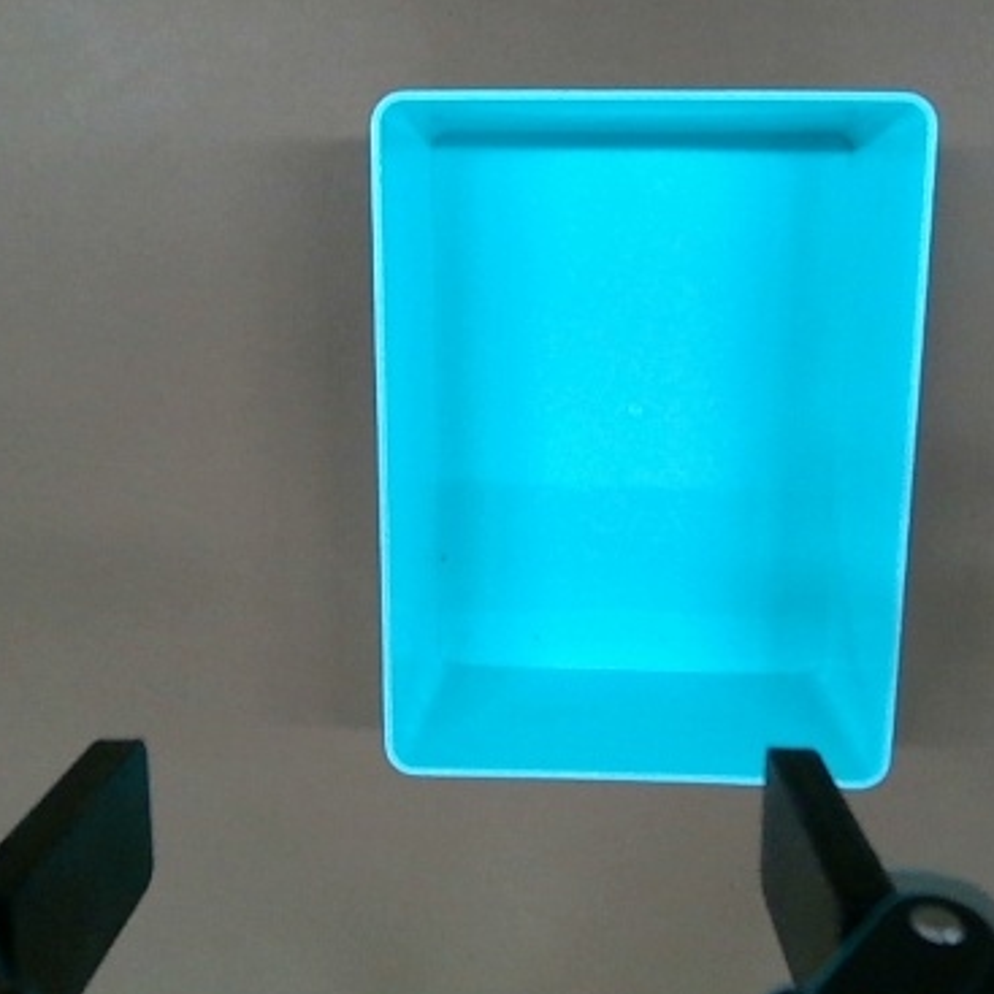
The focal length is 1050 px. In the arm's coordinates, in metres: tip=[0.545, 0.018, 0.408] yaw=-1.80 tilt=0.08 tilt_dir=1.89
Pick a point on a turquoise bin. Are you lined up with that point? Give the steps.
Turquoise bin: at (651, 431)
Where the gripper would land: (557, 382)
Gap right in the image ≈ 0.051 m
Gap up in the image ≈ -0.027 m
Image right, in the arm's axes = (cos(yaw), sin(yaw)) = (cos(-1.80), sin(-1.80)) = (-0.227, -0.974)
Image up, in the arm's axes = (-sin(yaw), cos(yaw)) = (0.974, -0.227)
Move = gap right × image right + gap up × image up = 0.051 × (-0.227, -0.974) + (-0.027) × (0.974, -0.227) = (-0.038, -0.044) m
New position = tip + move = (0.545, 0.018) + (-0.038, -0.044) = (0.507, -0.026) m
Length of the move = √((-0.038)² + (-0.044)²) = 0.058 m
Lined up (within 0.02 m)? 0.058 ≥ 0.02, so no
